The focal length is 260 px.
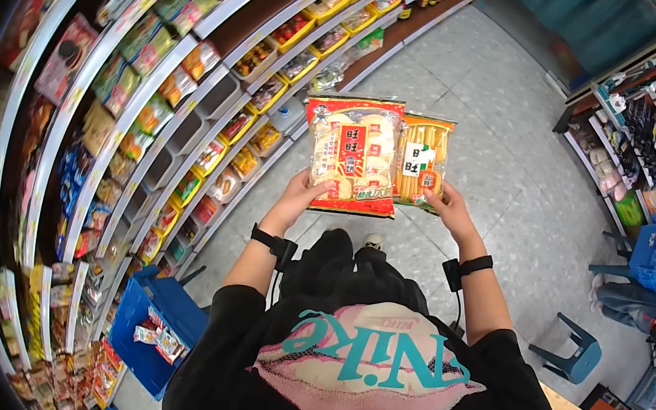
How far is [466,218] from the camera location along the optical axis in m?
0.474

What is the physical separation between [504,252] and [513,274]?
7.19 inches

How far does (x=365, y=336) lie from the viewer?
0.931 ft

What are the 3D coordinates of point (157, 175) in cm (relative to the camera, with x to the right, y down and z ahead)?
(-67.7, -11.0, 86.4)

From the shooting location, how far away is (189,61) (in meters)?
0.584

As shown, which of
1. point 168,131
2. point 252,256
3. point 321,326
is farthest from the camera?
point 168,131

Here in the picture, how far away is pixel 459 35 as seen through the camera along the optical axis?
1339mm

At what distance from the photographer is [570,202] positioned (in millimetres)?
1189

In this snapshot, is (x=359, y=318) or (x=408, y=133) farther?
(x=408, y=133)

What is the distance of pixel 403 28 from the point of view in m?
1.322

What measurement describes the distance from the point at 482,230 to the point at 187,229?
1.724m

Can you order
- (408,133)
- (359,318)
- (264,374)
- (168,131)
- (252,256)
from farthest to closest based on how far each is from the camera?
(168,131) → (408,133) → (252,256) → (359,318) → (264,374)

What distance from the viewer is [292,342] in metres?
0.271

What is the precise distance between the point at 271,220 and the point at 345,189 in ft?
0.501

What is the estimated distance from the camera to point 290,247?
1.766 feet

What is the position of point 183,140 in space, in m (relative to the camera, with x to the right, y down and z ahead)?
(-0.628, -0.269, 0.978)

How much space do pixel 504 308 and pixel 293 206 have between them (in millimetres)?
441

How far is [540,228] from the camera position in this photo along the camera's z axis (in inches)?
48.70

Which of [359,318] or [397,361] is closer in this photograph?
[397,361]

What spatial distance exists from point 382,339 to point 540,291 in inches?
66.27

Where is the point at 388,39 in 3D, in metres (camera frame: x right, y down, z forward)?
(0.334, -1.003, 1.323)

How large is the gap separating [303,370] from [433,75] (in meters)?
1.647
